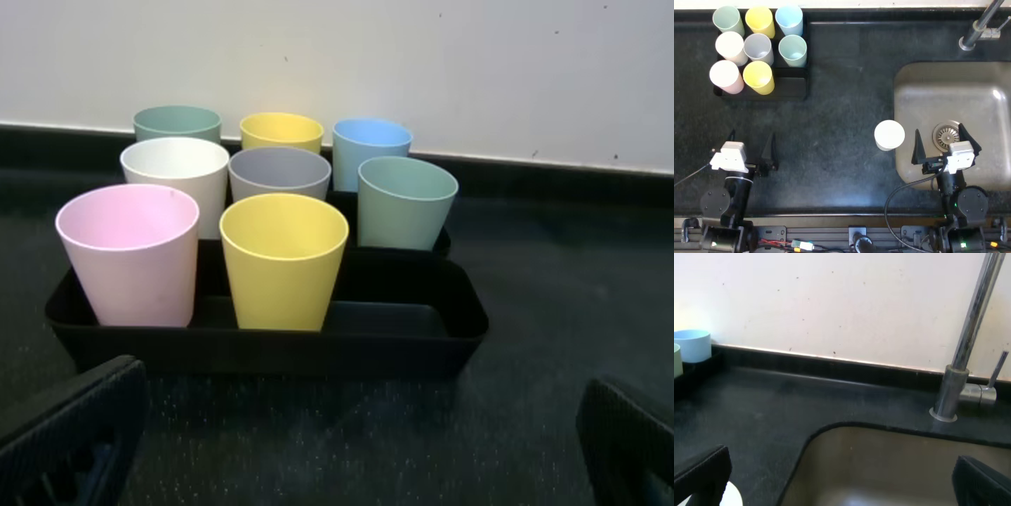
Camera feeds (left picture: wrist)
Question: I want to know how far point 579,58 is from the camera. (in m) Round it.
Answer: 0.46 m, roughly.

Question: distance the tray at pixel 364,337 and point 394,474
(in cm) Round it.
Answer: That's roughly 7 cm.

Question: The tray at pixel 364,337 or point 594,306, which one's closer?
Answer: It's the tray at pixel 364,337.

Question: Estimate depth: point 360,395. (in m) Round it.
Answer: Roughly 0.28 m.

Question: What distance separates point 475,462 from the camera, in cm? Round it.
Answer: Roughly 25 cm from the viewpoint.

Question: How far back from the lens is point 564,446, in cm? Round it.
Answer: 26 cm or so.

